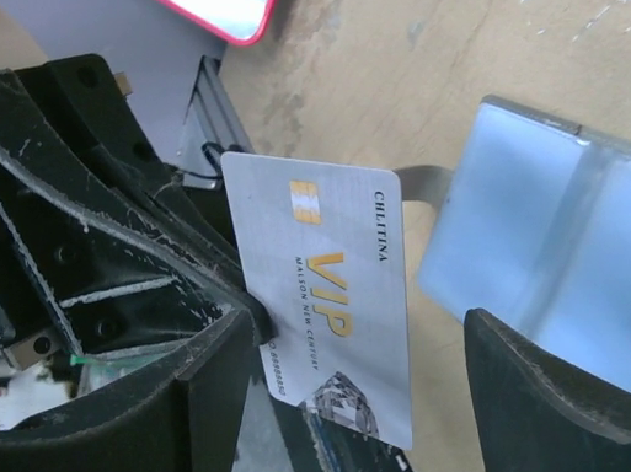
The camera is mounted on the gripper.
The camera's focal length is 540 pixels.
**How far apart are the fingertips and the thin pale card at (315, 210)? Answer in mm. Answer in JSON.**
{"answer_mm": 34}

